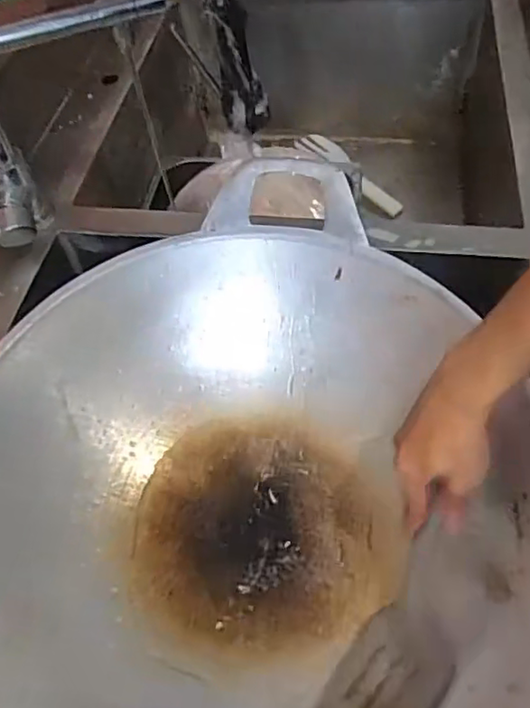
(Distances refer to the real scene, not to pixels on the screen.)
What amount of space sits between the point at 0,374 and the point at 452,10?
881 millimetres

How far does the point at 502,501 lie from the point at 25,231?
51.3 cm

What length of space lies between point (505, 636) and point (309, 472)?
22.3 centimetres

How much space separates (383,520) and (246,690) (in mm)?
177

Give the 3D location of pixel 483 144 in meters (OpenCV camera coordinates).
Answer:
(0.436, -0.421, 1.160)

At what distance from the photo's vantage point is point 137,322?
647mm

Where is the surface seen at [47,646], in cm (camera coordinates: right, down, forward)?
(-17.3, 22.5, 53.1)

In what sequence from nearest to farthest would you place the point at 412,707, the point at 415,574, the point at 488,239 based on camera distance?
the point at 412,707 → the point at 415,574 → the point at 488,239

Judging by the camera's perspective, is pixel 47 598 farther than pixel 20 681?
Yes

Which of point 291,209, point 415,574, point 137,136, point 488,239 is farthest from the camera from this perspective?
point 137,136

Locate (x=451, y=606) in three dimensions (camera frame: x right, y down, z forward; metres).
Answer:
(0.144, 0.188, 0.513)

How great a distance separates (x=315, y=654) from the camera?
55.7cm

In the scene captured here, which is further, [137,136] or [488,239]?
[137,136]

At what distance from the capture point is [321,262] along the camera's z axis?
62.2 centimetres

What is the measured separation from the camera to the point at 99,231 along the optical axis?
26.53 inches

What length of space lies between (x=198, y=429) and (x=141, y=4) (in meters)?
0.430

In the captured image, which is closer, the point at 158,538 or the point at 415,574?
the point at 415,574

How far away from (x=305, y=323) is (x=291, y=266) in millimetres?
63

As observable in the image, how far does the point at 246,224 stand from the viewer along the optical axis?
2.049 feet

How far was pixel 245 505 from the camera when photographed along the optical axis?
63.4 cm

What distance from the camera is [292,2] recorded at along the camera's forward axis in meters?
0.932

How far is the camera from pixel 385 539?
1.921 ft

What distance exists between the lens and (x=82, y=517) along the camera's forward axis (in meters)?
0.606
